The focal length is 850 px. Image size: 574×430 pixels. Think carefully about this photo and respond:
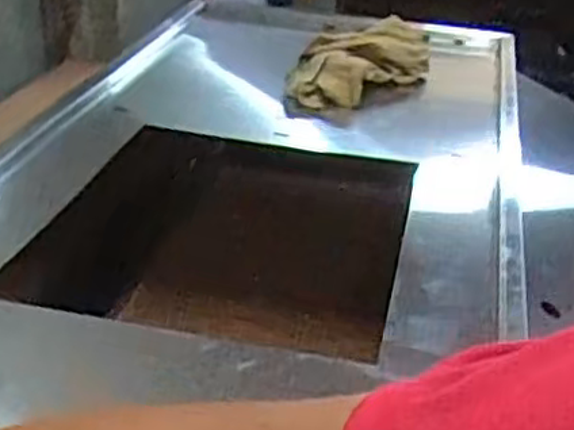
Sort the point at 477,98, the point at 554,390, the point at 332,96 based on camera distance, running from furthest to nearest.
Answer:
the point at 477,98, the point at 332,96, the point at 554,390

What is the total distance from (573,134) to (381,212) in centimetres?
83.8

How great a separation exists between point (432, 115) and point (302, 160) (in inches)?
11.66

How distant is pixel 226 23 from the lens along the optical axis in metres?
1.19

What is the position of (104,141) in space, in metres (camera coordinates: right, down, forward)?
(-0.189, -0.077, 0.889)

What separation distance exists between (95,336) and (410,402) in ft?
1.21

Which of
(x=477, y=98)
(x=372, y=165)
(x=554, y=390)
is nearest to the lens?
(x=554, y=390)

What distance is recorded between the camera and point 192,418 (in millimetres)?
291

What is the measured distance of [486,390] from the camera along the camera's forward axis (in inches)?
10.18

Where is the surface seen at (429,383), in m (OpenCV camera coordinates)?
(0.045, 0.053, 0.267)

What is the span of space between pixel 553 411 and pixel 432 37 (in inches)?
36.39

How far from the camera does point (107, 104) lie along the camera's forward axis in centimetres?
88.4

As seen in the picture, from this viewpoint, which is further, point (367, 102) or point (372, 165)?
point (367, 102)

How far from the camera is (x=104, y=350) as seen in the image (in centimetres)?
58.9

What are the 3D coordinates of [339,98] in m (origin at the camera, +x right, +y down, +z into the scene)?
(0.059, -0.132, 0.950)

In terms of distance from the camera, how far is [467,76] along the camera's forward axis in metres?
1.10

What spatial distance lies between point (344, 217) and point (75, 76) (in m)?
0.88

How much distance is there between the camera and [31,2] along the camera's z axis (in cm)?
165.7

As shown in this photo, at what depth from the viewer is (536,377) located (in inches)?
10.09

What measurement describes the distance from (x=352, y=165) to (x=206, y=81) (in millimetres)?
333

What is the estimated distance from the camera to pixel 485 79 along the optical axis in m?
1.11

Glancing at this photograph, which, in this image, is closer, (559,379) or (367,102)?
(559,379)

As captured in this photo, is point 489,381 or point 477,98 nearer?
point 489,381
